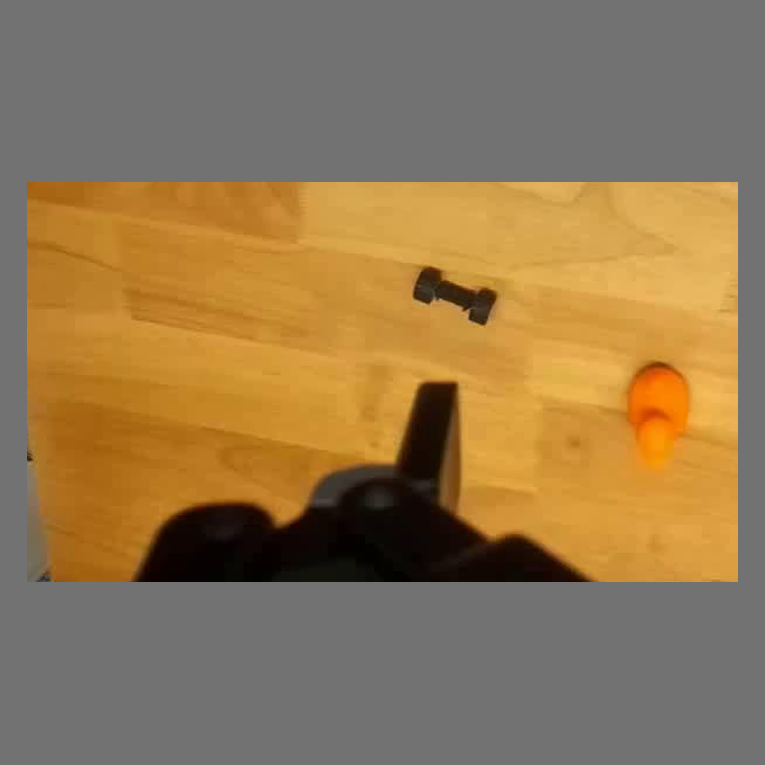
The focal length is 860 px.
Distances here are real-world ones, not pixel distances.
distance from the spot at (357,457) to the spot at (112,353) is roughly 7.6 inches
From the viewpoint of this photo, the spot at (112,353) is 26.2 inches away.
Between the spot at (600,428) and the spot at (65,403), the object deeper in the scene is the spot at (65,403).
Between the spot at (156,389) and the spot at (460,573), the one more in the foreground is the spot at (460,573).
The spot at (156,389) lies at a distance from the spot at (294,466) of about 4.6 inches.
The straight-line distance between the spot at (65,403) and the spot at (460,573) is 26.0 inches.
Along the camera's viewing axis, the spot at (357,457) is 24.9 inches out.
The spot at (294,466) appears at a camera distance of 25.8 inches.
